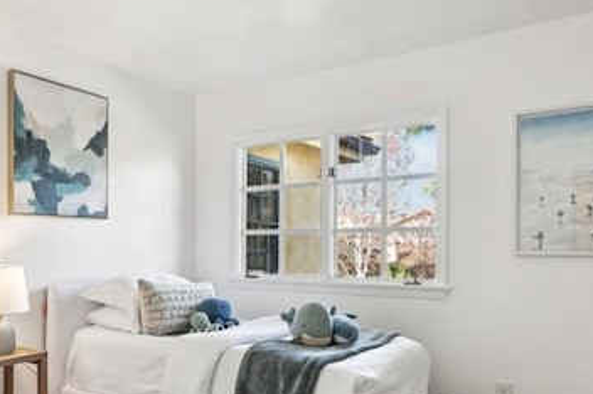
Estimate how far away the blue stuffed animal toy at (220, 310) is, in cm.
325.4
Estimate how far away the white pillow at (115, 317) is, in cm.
324.2
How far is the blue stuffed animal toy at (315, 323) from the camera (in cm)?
260.4
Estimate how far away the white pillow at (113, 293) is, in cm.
326.8
